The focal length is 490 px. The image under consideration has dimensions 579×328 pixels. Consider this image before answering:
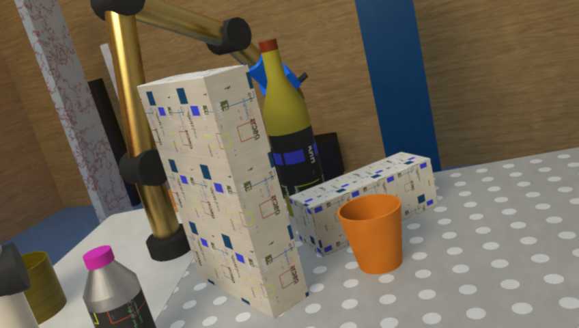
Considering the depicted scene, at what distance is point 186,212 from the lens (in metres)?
0.668

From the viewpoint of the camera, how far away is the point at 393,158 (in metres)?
0.779

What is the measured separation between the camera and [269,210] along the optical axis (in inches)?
21.83

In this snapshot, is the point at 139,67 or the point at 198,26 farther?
the point at 198,26

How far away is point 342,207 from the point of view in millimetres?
633

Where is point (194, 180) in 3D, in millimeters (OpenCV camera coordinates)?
(-117, 21, 604)

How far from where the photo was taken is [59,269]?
2.912ft

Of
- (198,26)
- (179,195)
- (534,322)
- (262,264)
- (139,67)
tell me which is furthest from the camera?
(198,26)

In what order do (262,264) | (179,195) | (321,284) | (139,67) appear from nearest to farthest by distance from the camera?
(262,264) → (321,284) → (179,195) → (139,67)

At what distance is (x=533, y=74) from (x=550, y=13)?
30.4 centimetres

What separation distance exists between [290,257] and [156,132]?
0.799 ft

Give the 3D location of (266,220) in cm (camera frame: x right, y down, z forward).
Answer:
(-2.6, 6.4, 55.3)

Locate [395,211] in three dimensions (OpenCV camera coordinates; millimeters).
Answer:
(127, 57, 583)

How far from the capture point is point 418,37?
1.650m

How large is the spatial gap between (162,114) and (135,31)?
224 millimetres

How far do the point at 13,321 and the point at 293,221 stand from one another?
0.448m

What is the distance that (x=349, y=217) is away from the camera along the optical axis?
25.22 inches

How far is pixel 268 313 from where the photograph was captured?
22.74 inches

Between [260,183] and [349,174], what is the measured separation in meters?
0.246

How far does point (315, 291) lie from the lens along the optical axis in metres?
0.607

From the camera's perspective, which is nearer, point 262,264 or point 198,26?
point 262,264

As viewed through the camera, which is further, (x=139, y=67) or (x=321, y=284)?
(x=139, y=67)

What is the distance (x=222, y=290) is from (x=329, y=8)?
7.813 ft
